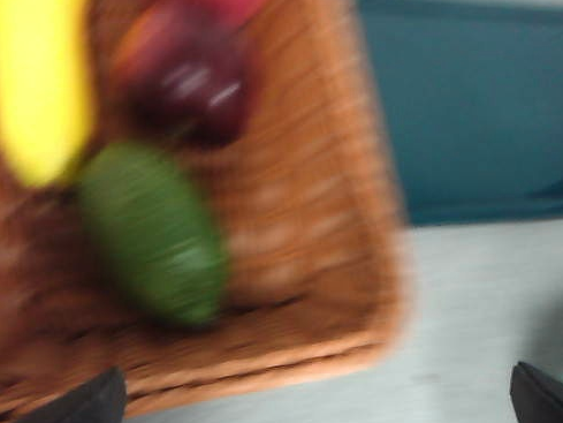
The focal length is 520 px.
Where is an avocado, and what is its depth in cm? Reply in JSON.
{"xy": [154, 233], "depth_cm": 22.1}
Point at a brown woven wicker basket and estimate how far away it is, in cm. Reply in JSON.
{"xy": [303, 196], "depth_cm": 27.7}
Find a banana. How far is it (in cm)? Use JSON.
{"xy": [37, 81], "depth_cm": 23.4}
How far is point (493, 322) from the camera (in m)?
0.316
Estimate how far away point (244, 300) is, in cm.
27.2
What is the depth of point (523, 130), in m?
0.362
